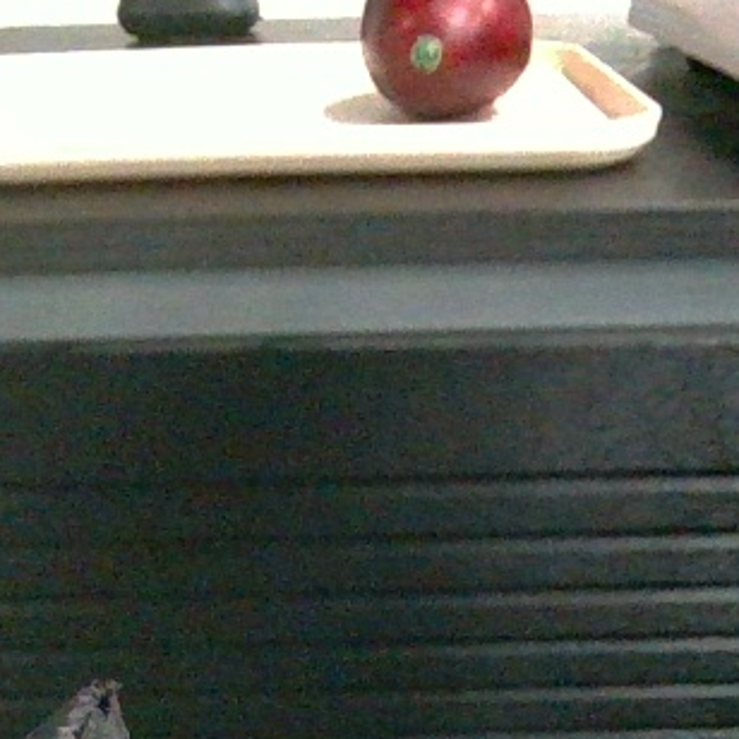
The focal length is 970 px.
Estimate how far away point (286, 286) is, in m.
0.286
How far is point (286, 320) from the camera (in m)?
0.289
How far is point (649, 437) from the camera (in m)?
0.298
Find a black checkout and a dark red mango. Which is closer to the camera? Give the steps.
Black checkout: pixel (401, 243), depth ≈ 28.1 cm
Dark red mango: pixel (447, 37), depth ≈ 33.7 cm
Compare the depths: 28.1 < 33.7
Closer to the camera: black checkout
